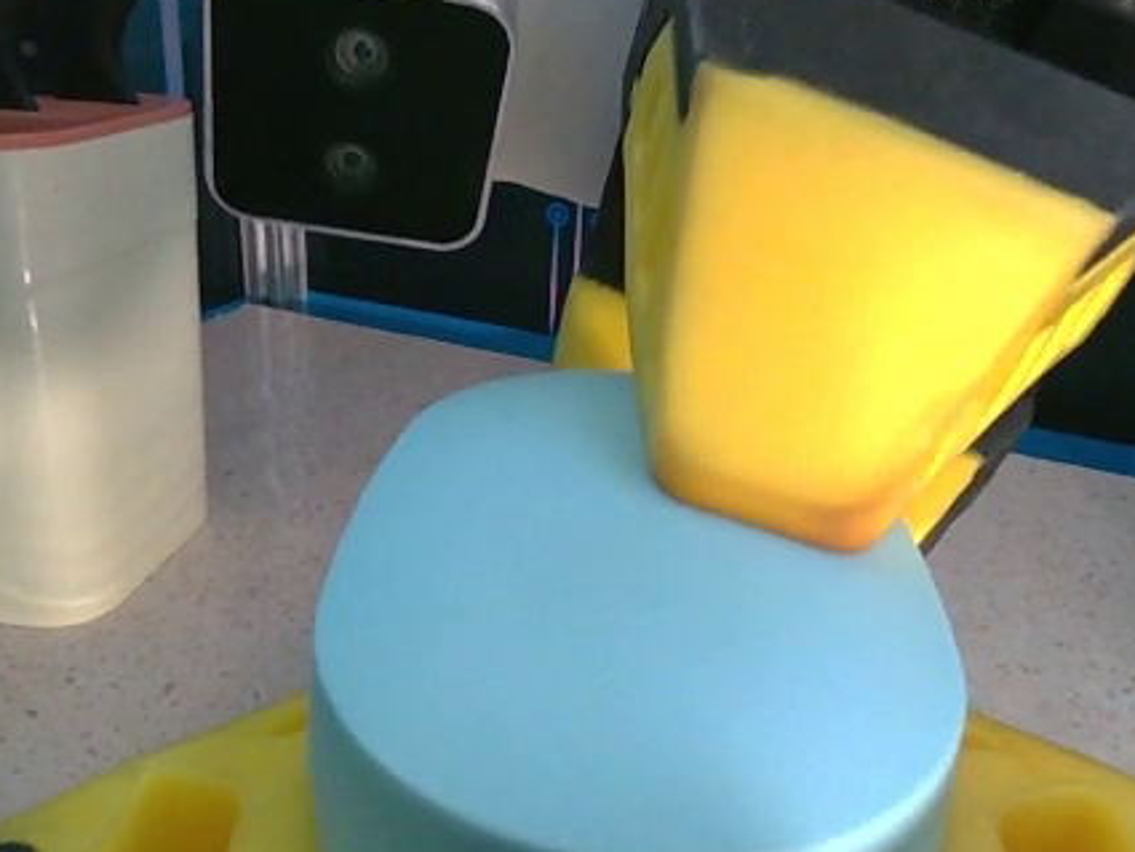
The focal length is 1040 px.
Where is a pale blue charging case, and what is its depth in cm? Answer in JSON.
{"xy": [634, 741], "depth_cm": 5.2}
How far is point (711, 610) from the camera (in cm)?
6.1
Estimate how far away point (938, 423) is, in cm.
7.5
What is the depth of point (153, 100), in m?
0.456
